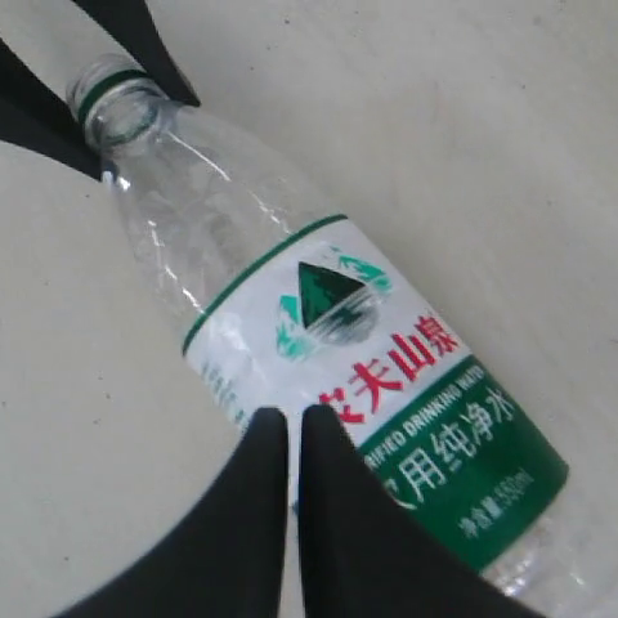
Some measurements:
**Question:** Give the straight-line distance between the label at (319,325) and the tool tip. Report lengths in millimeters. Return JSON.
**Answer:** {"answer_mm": 51}

